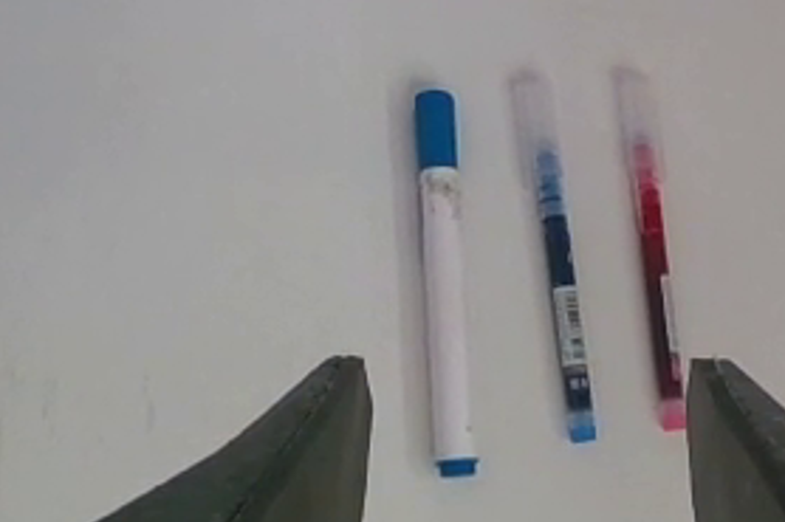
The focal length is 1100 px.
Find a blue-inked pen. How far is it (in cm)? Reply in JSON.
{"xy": [532, 97], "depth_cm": 44.0}
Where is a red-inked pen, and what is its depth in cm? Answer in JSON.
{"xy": [631, 88], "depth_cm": 45.1}
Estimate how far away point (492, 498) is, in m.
0.393
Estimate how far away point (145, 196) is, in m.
0.395
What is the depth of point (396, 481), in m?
0.388
